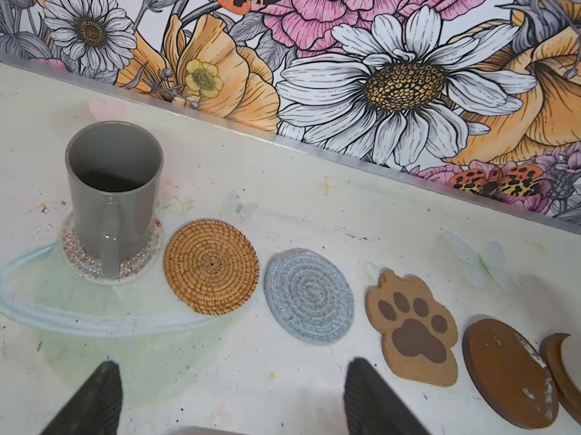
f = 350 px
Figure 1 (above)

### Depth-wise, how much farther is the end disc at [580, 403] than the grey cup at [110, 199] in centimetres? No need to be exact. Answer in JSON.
{"answer_cm": 23}

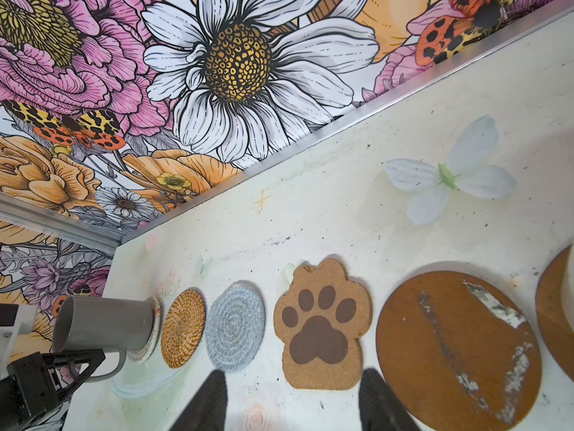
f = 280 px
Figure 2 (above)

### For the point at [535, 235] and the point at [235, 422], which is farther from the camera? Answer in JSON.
{"answer": "point at [235, 422]"}

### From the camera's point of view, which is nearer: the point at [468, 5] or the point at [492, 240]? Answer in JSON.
{"answer": "point at [492, 240]"}

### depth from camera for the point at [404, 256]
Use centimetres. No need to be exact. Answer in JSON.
{"answer_cm": 26}

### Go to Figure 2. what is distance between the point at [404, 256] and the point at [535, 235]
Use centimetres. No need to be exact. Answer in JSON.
{"answer_cm": 10}

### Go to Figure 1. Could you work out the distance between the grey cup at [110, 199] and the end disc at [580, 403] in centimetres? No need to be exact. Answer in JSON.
{"answer_cm": 57}

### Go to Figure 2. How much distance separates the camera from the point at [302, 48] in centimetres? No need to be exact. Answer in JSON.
{"answer_cm": 33}

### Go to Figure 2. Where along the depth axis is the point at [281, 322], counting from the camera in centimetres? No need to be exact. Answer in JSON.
{"answer_cm": 32}

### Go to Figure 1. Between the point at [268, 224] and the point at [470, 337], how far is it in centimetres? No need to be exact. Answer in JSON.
{"answer_cm": 27}

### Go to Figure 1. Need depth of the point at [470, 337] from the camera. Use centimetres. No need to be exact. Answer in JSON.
{"answer_cm": 48}

